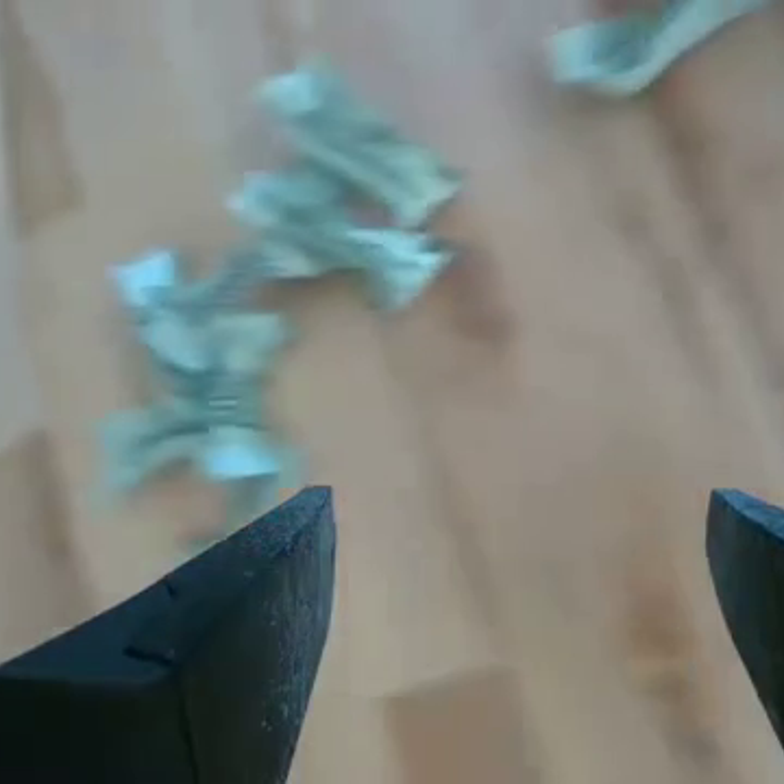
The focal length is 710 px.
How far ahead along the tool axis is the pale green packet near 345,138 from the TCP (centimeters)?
13 centimeters
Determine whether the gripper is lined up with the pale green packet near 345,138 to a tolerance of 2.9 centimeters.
No
